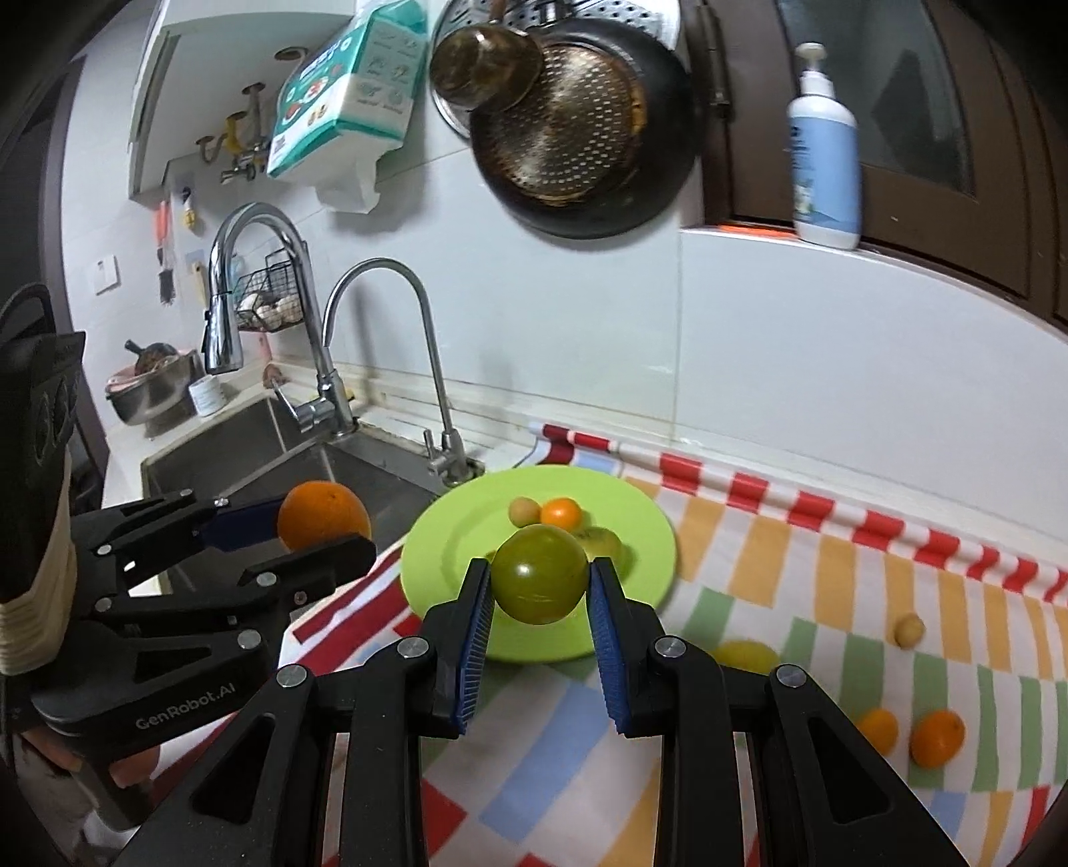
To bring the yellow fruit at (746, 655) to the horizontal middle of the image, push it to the left.
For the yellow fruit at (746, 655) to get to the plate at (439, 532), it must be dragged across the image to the left.
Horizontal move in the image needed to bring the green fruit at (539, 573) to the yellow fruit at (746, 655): right.
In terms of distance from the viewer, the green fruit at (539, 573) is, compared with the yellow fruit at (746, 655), closer.
